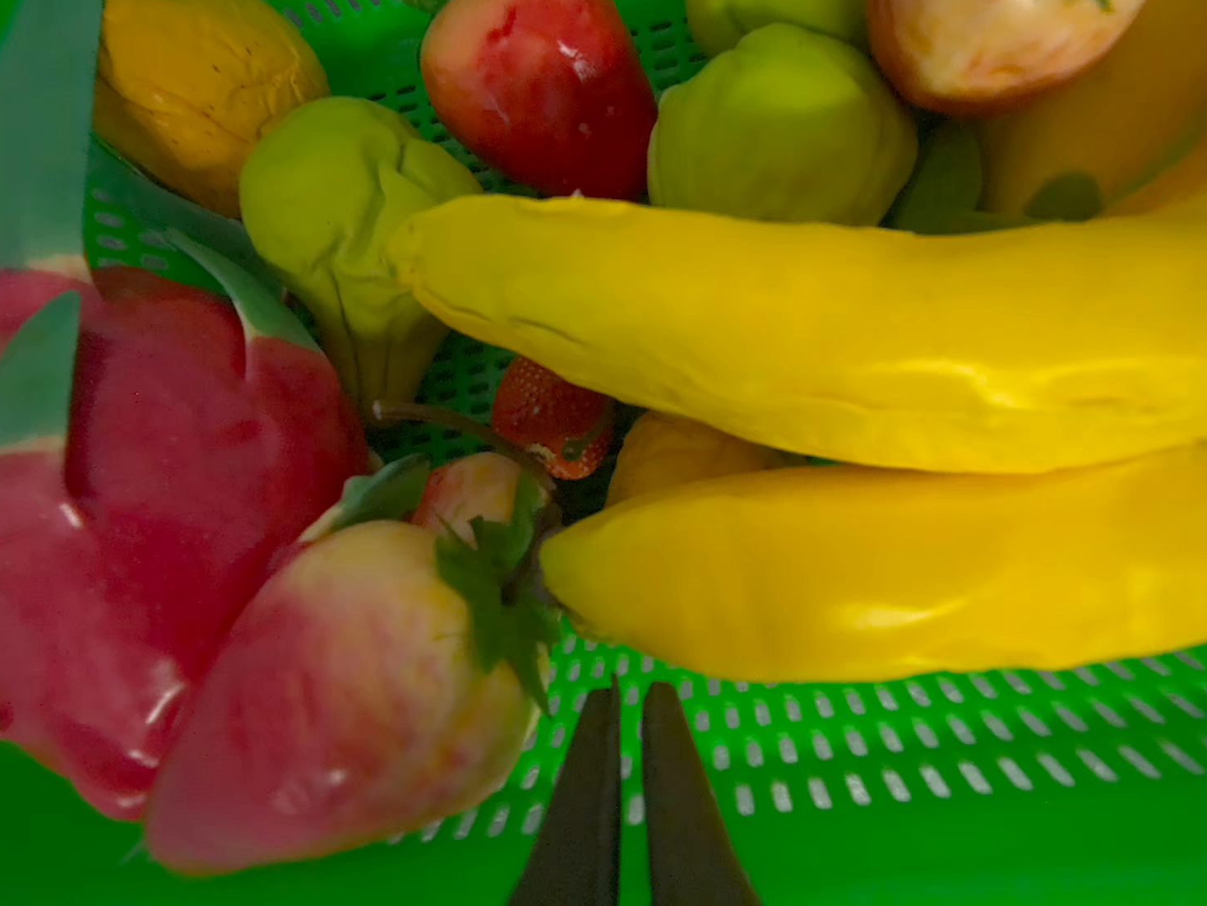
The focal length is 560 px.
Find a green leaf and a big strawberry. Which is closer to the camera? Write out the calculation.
Green leaf: at (14, 201), depth ≈ 12.8 cm
Big strawberry: at (540, 91), depth ≈ 15.3 cm
Depths: 12.8 < 15.3
Answer: green leaf
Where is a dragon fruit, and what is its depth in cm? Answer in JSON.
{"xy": [145, 444], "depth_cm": 11.3}
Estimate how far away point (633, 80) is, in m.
0.16
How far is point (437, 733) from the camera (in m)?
0.10
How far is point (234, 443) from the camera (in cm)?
12.3
